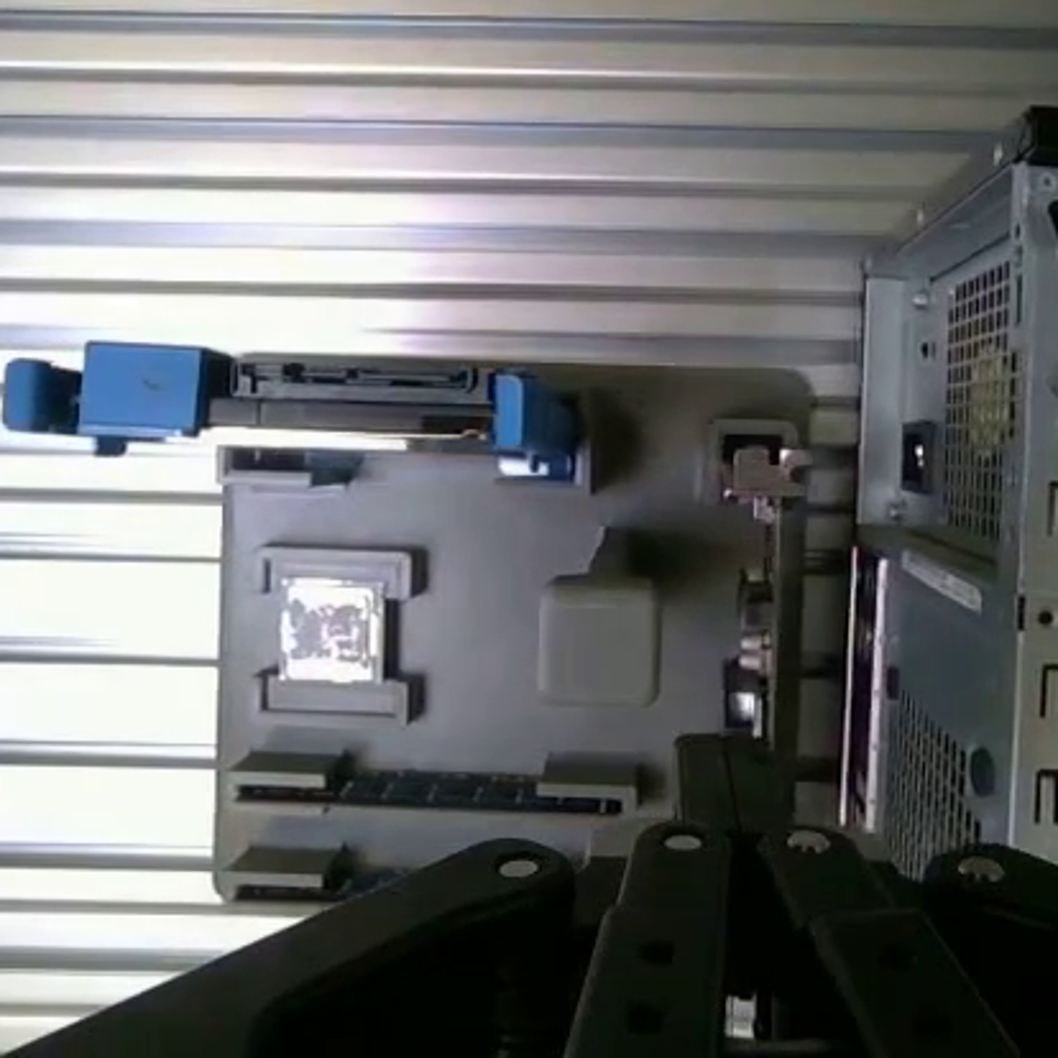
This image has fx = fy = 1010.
Horizontally, relative to the processor chip, is the small gray block at (596, 637) left or right in the picture?

Right.

Does the small gray block at (596, 637) span less than 1 centimetre in width? Write 1 for yes and 0 for no.

0

The small gray block at (596, 637) doesn't move, so does the processor chip have to travel farther from the camera or closer to the camera to get to it?

Closer.

